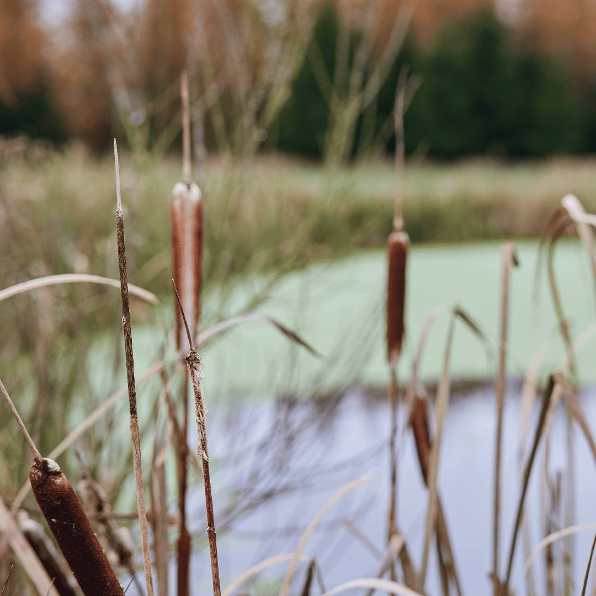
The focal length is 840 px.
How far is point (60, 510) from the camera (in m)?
0.41
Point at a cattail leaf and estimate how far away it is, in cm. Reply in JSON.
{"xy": [3, 297], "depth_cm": 62.2}
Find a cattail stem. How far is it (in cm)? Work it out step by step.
Position in the image: (500, 394)
Edges: (497, 595), (506, 242)
Span in pixels = sqrt((506 - 497)**2 + (595 - 242)**2) = 353 px
Physical span ~ 34.7 cm
Depth = focal length * physical span / span in pixels = 840 * 34.7 / 353 = 82.6 cm
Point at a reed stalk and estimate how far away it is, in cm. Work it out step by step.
Position in the image: (395, 301)
Edges: (389, 540), (402, 72)
Span in pixels = sqrt((402 - 389)**2 + (540 - 72)**2) = 468 px
Physical span ~ 41.5 cm
Depth = focal length * physical span / span in pixels = 840 * 41.5 / 468 = 74.5 cm
